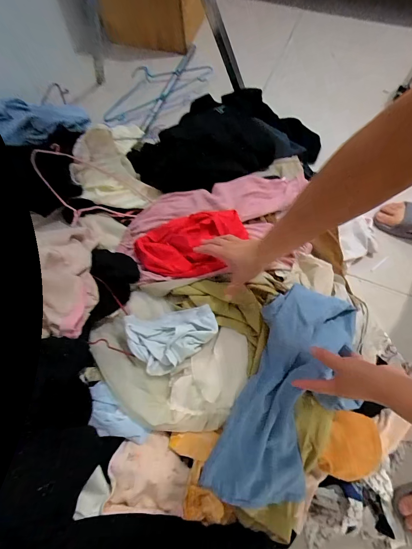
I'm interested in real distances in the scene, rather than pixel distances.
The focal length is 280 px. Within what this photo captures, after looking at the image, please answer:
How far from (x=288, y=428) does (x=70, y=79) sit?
4.371ft

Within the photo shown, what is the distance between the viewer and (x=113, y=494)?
1.600 ft

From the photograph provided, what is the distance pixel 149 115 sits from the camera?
3.325ft

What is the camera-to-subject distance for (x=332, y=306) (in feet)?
1.694

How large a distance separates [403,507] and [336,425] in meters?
0.238

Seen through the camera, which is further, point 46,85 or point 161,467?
point 46,85

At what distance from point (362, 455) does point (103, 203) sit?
0.851m

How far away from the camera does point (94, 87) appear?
1.075m

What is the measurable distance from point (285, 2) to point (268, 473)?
191.6cm

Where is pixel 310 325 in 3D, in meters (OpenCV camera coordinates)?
(0.188, 0.092, 0.503)

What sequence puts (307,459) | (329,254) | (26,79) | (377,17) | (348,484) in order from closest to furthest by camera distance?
(307,459) < (348,484) < (329,254) < (26,79) < (377,17)

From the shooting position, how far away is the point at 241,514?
49.8cm

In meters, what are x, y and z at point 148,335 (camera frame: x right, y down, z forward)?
(-0.115, 0.122, 0.557)

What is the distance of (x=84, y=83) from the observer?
1.056 meters

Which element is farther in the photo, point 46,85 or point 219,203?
point 46,85

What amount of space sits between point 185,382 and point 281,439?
0.655ft

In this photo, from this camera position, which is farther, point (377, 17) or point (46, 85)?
point (377, 17)

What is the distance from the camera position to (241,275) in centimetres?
47.9

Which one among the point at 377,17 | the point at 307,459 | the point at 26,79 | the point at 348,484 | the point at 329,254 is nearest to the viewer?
the point at 307,459

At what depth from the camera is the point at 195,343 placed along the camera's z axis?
1.743 ft

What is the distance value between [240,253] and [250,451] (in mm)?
348

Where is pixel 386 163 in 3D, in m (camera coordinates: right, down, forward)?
(0.181, -0.111, 0.280)

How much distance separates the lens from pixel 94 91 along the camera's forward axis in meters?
1.091
